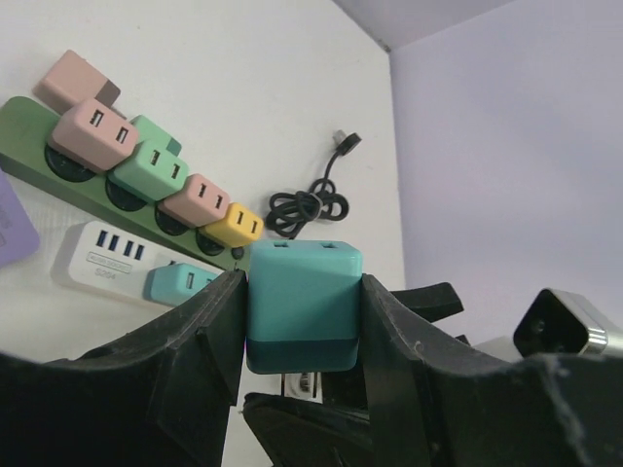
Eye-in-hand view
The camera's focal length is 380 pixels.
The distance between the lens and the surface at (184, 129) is 39.2 centimetres.
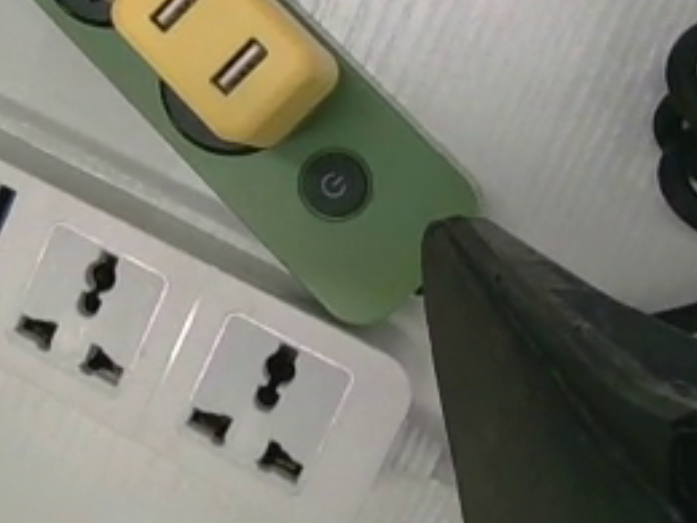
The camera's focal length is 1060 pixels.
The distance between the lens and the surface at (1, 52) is 28.6 centimetres.
